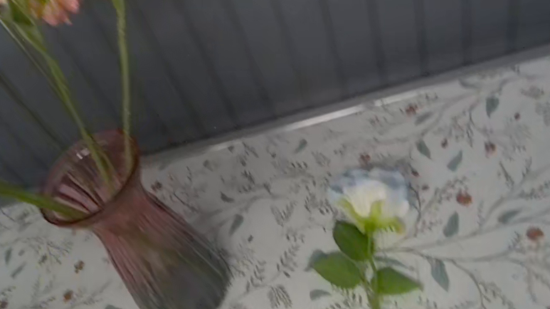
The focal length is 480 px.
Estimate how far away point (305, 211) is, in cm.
58.6
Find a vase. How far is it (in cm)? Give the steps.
Position in the image: (168, 264)
Edges: (63, 155), (218, 307)
Size in pixels = √((218 − 63)² + (307 − 155)²) = 217 px
Real size ≈ 22.5 cm
Distance = focal length × real size ÷ size in pixels = 480 × 22.5 ÷ 217 = 49.8 cm
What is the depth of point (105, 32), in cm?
63.1
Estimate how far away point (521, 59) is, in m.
0.617
